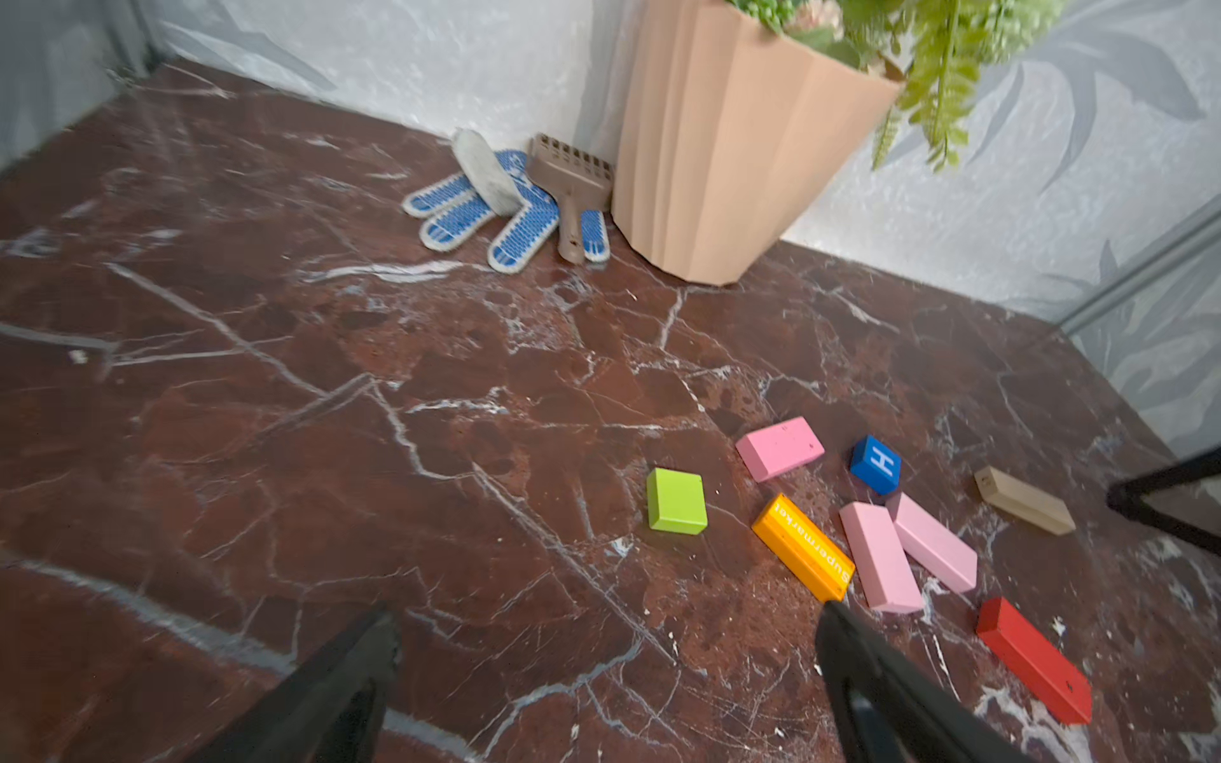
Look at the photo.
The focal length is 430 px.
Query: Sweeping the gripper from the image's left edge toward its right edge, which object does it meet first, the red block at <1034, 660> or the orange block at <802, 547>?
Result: The orange block.
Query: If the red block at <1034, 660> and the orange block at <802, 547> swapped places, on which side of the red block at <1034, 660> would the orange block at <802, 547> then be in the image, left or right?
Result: Right.
